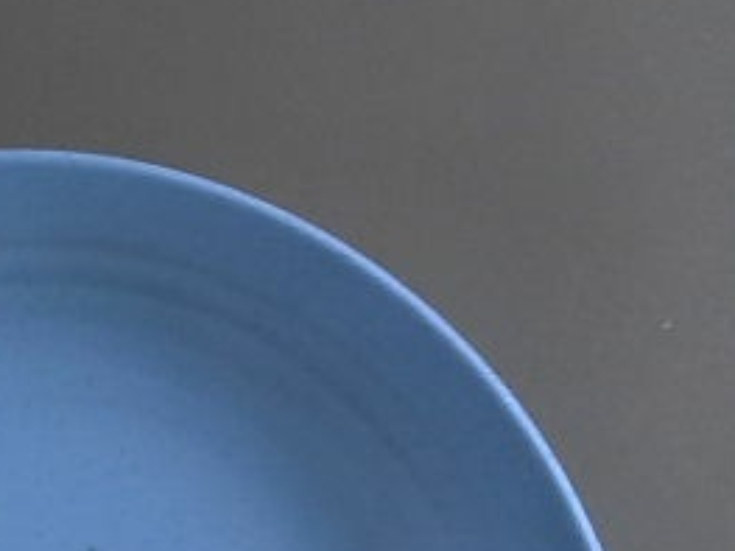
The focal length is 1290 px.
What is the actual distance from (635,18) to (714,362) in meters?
0.070

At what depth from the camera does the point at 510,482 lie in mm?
240

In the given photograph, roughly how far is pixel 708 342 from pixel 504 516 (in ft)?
0.185

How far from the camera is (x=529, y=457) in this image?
0.236 metres

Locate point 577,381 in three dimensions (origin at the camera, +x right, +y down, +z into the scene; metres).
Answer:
(0.041, 0.021, 0.265)

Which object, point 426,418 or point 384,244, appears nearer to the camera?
point 426,418

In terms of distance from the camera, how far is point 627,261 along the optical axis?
0.267 metres

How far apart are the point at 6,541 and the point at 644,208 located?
14.4 cm

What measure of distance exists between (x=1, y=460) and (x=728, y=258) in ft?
0.493

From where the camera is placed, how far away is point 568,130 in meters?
0.270

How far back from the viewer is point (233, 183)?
26.7cm

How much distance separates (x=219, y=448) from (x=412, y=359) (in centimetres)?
4.5

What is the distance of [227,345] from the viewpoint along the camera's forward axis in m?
0.257

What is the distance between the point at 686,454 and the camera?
26.4cm

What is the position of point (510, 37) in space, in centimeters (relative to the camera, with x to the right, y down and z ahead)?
(2.8, -4.7, 27.1)

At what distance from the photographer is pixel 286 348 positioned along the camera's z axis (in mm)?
254

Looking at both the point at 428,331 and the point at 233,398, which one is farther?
the point at 233,398

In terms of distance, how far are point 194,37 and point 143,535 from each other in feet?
0.337

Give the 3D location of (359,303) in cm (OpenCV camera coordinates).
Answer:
(-0.2, 0.5, 24.1)

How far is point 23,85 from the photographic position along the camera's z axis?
268 mm

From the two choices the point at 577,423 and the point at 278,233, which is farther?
the point at 577,423
